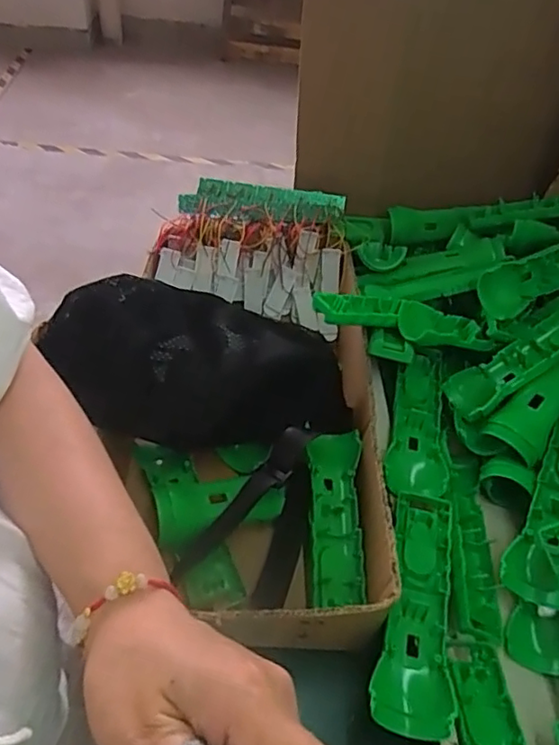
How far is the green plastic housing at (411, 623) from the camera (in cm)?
42.8
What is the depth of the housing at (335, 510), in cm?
48.3
